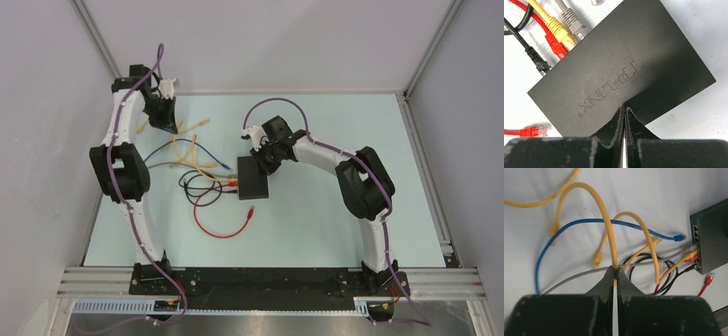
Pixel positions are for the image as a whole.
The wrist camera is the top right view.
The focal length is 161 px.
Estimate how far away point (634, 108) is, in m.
0.151
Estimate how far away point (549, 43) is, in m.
0.165
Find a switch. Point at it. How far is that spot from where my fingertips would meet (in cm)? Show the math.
Where the fingertips would meet: pixel (624, 109), depth: about 14.9 cm
Switch: pixel (628, 62), depth: about 14.2 cm
Ahead = object depth - fingertip depth = 14.2 - 14.9 = -0.7 cm
Right of the fingertips: about 0.3 cm
Down from the fingertips: about -4.2 cm
Straight-line distance = sqrt(ahead^2 + right^2 + down^2) = sqrt((-0.7)^2 + 0.3^2 + (-4.2)^2) = 4.3 cm
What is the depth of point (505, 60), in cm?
19.7
